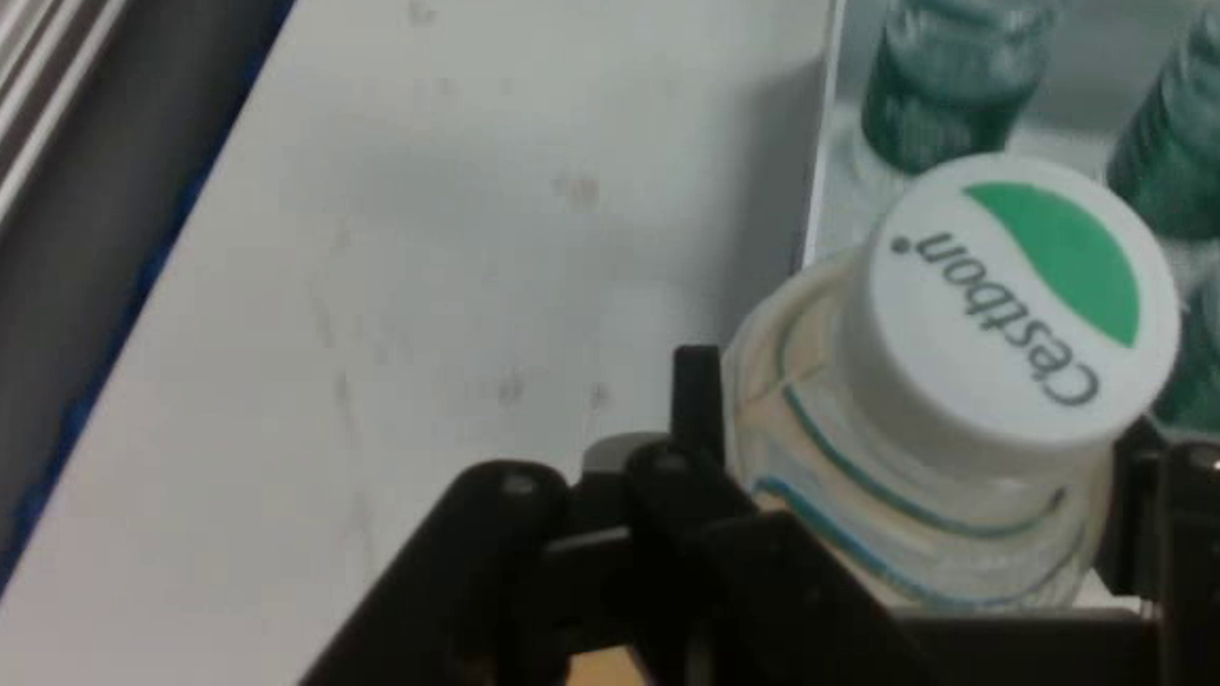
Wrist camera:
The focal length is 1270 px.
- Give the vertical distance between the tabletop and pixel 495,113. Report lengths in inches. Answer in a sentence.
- It's 0 inches up.
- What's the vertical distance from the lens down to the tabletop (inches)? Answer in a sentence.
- The camera is at 19 inches.
